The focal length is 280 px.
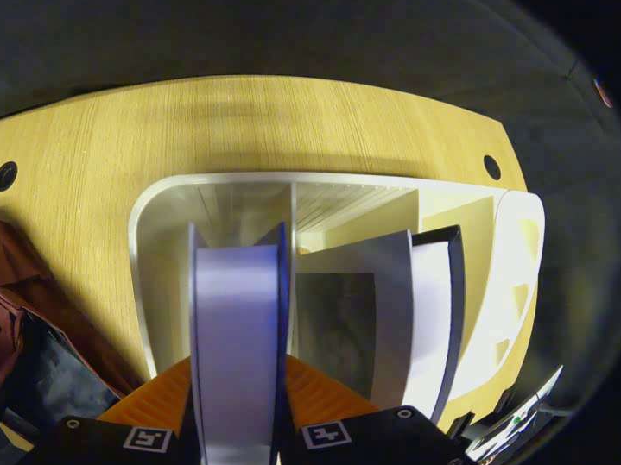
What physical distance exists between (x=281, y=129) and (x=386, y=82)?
0.671 ft

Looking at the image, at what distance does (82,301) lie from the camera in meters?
0.246

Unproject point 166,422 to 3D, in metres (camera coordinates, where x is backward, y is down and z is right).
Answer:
(-0.068, 0.078, -0.045)

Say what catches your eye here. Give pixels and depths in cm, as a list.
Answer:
- pale bookshelf (157,207): 13.9 cm
- table (89,147): 27.0 cm

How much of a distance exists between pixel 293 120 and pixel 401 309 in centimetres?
32.2

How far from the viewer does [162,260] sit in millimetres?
179

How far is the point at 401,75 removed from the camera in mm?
336

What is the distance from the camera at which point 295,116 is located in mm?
355

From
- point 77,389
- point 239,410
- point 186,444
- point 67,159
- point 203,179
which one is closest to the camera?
point 186,444

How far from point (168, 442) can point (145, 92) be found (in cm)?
43.3

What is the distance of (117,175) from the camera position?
0.279m

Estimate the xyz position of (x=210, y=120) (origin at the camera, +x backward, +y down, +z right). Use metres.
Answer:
(-0.322, -0.169, -0.121)

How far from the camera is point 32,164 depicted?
238 mm

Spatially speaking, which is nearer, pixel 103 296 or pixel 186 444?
pixel 186 444

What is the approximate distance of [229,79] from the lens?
337 mm

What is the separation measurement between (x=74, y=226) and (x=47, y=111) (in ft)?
0.778

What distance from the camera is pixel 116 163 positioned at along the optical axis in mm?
280

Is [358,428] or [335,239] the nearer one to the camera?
[358,428]
